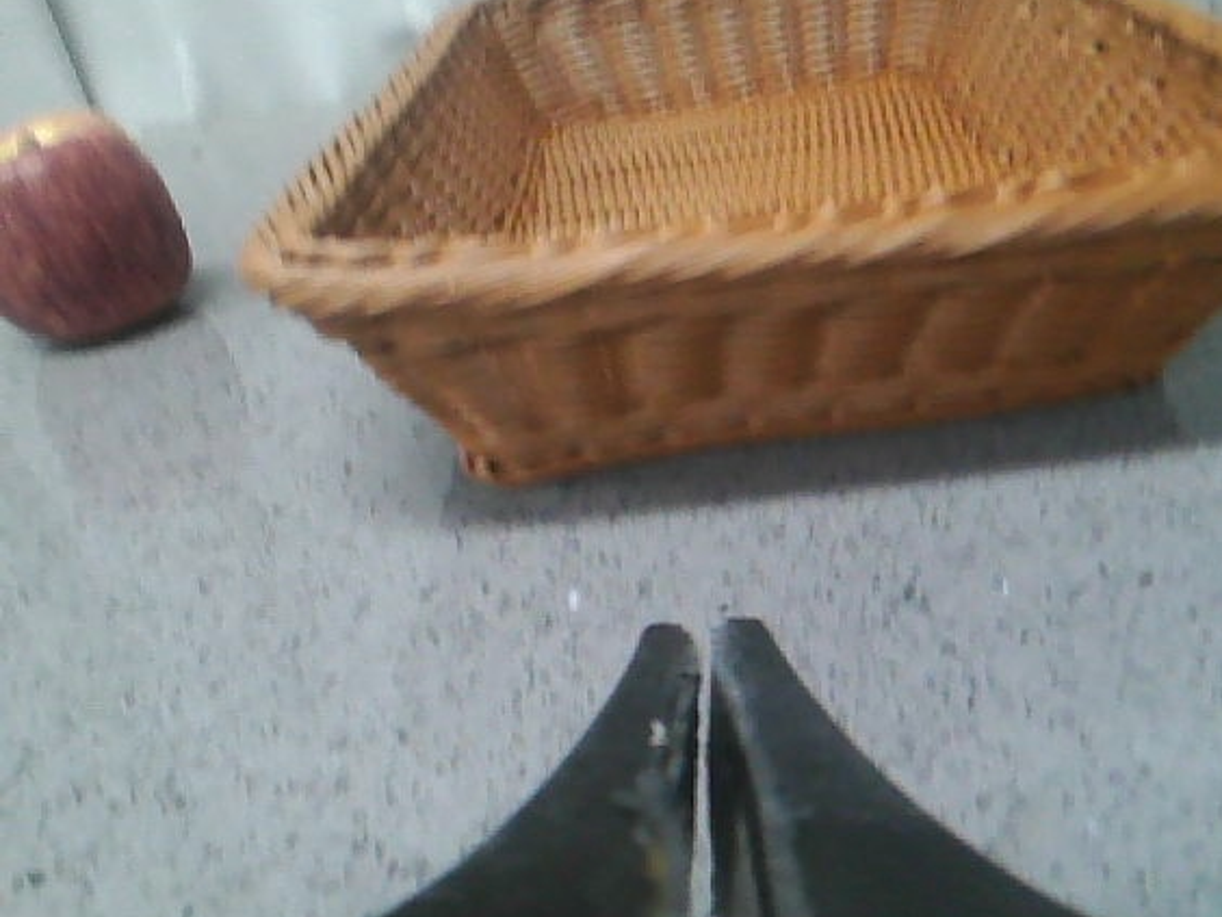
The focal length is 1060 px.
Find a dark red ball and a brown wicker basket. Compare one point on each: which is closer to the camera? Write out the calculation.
Dark red ball: pixel (85, 226), depth ≈ 33.9 cm
Brown wicker basket: pixel (824, 295), depth ≈ 21.1 cm
Comparison: 21.1 < 33.9
Closer to the camera: brown wicker basket
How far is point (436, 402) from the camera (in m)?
0.237
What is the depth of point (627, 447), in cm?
25.3
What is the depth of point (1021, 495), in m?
0.236
